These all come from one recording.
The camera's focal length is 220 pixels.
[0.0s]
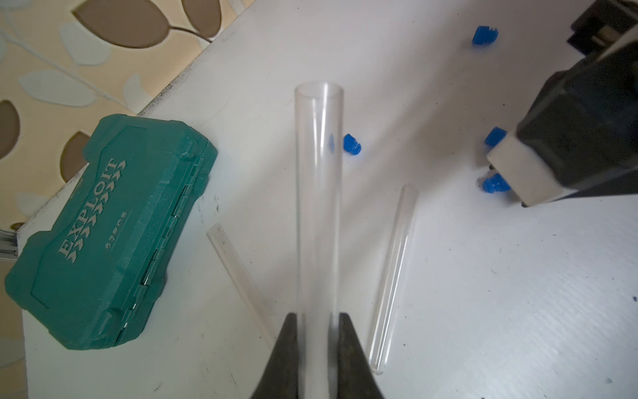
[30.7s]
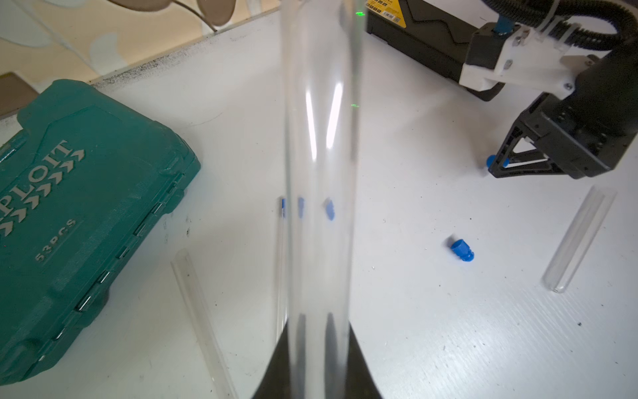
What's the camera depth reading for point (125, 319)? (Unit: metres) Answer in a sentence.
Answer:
The image puts point (125, 319) at a depth of 0.224 m.
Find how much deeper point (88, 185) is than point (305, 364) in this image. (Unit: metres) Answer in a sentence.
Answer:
In this image, point (88, 185) is behind point (305, 364) by roughly 0.147 m.
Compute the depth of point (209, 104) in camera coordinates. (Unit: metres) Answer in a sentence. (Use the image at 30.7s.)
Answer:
The estimated depth of point (209, 104) from the camera is 0.316 m.
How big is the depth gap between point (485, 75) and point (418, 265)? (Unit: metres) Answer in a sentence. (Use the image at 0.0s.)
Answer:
The depth gap between point (418, 265) and the farther point (485, 75) is 0.038 m.
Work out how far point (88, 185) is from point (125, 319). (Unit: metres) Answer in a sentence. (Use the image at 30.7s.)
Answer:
The distance from point (88, 185) to point (125, 319) is 0.129 m.
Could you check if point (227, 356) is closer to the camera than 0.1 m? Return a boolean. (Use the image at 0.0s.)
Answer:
false
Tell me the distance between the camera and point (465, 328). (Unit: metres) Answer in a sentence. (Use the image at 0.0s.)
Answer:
Point (465, 328) sits 0.174 m from the camera.
